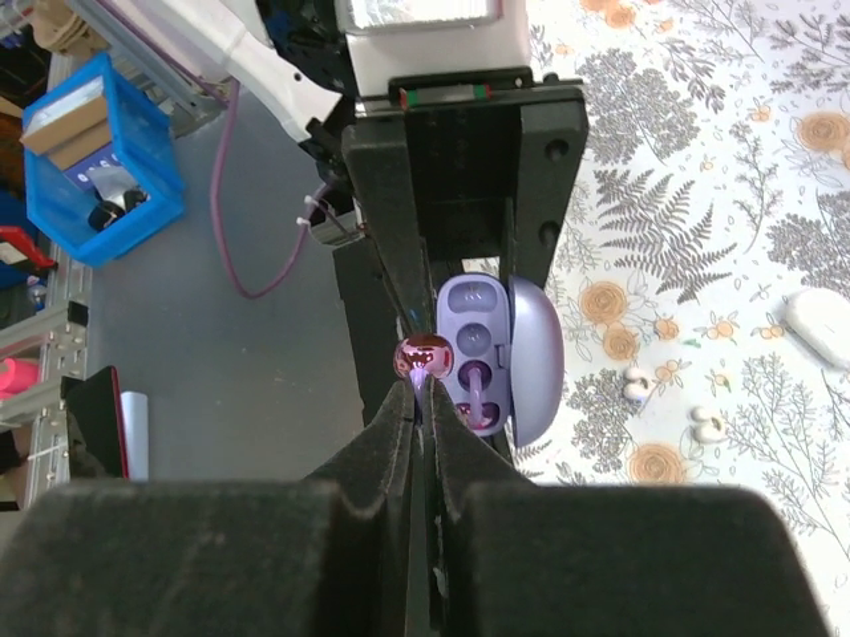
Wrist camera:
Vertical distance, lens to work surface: 0.459 m
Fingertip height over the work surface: 0.322 m
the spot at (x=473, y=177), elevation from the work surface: 0.296 m
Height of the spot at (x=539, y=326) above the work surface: 0.292 m
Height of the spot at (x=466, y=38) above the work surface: 0.338 m
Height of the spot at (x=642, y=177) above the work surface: 0.000 m
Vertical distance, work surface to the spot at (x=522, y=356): 0.290 m
